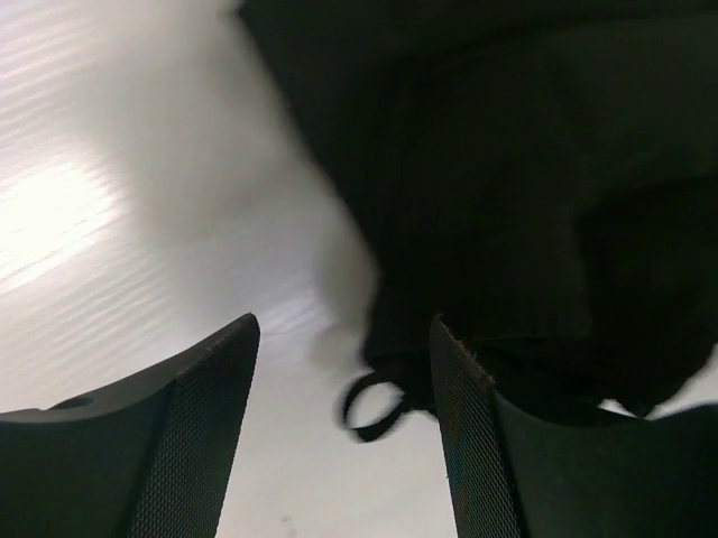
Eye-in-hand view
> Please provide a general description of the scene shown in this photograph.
A piece of dark fabric lies on a pale, glossy surface that reflects a bright light at the left. Two dark, finely ridged gripper fingers extend into view from the bottom edge. The background is somewhat blurred.
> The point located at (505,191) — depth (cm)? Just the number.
19.2
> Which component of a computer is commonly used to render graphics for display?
The graphics processing unit (GPU)
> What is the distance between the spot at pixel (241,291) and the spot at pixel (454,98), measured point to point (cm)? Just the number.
12.0
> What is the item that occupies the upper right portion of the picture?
A piece of dark fabric
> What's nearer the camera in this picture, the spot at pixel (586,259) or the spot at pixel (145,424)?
spot at pixel (145,424)
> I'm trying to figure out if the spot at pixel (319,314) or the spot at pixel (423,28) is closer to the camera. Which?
spot at pixel (423,28)
